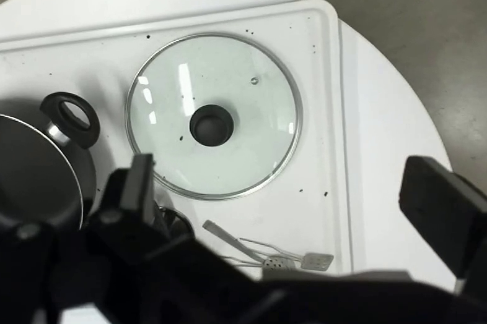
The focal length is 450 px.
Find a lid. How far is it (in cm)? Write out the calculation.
Position in the image: (212, 105)
Edges: (161, 49), (266, 181)
Span in pixels = sqrt((266 - 161)^2 + (181 - 49)^2) = 169 px
Actual span: about 24.1 cm
Distance from the camera = focal length * actual span / span in pixels = 450 * 24.1 / 169 = 64.2 cm
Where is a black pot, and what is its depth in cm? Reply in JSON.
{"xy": [0, 170], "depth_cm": 71.1}
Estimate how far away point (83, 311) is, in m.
0.75
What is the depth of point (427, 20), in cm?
124.4
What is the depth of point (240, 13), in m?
0.59
